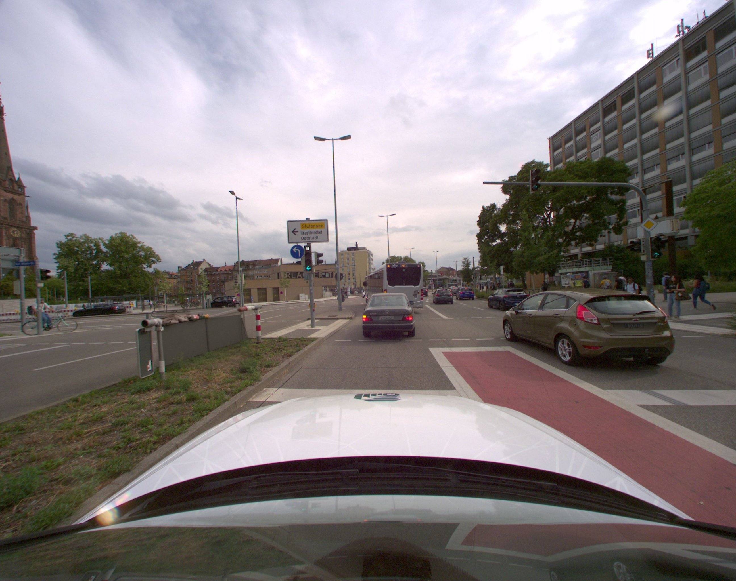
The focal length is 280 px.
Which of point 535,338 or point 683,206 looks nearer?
point 535,338

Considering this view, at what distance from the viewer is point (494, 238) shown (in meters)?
47.2

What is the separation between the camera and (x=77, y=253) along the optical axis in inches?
2793

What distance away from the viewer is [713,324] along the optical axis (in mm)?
8869

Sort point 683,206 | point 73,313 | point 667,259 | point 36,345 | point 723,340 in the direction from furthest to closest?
point 73,313 → point 667,259 → point 683,206 → point 36,345 → point 723,340

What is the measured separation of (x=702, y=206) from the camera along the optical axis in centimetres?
1170

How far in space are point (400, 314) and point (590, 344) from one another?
436 centimetres

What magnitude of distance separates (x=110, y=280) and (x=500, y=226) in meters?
96.7

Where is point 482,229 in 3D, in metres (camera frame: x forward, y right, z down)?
(48.78, 19.38, -10.35)

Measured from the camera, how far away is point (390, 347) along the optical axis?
7.51 m

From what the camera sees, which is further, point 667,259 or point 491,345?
point 667,259

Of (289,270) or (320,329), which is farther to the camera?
(289,270)

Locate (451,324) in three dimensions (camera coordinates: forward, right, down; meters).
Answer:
(11.71, 3.31, 1.49)

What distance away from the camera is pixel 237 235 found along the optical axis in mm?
30170

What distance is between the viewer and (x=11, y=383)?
5.04 metres

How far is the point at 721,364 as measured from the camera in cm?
496

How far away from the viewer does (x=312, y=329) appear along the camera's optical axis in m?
11.1

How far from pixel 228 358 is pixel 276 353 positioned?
1.00 meters

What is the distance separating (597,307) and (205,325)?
24.7ft

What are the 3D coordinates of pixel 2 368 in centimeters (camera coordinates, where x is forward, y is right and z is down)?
(648, -873, 184)

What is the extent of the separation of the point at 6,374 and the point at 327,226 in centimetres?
932

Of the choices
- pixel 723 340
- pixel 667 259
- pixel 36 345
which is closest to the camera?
pixel 723 340

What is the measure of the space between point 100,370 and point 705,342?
14.0m
